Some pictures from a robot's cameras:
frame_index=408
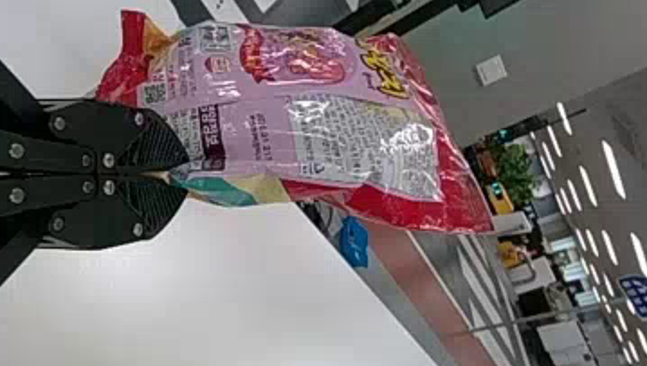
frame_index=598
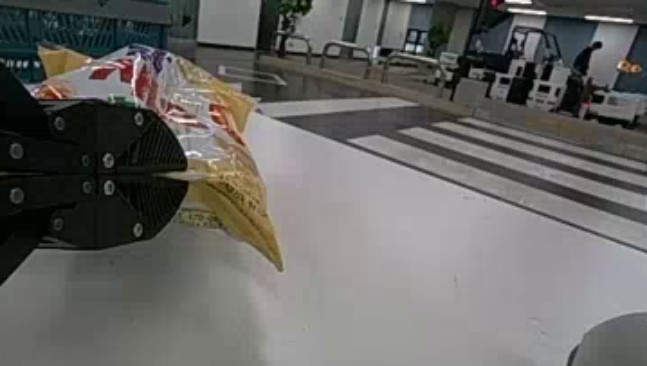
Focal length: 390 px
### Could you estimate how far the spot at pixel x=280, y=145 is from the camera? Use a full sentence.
The distance from the camera to the spot at pixel x=280, y=145 is 52.8 cm.

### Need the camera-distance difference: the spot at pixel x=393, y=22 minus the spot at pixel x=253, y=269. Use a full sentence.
Measured from the camera, the spot at pixel x=393, y=22 sits behind the spot at pixel x=253, y=269 by 1004.3 cm.

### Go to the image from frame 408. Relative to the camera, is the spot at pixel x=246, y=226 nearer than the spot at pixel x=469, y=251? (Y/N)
Y

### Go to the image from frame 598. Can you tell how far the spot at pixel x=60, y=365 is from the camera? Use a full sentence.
The image puts the spot at pixel x=60, y=365 at a depth of 17.0 cm.

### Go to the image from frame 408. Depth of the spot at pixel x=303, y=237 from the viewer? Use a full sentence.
The spot at pixel x=303, y=237 appears at a camera distance of 65.7 cm.

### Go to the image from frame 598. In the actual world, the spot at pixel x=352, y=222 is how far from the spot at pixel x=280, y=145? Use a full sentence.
The spot at pixel x=352, y=222 and the spot at pixel x=280, y=145 are 21.4 cm apart.

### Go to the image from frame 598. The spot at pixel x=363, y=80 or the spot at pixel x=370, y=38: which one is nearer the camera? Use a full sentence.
Weighing the spot at pixel x=363, y=80 against the spot at pixel x=370, y=38 for camera distance, the nearer is the spot at pixel x=363, y=80.

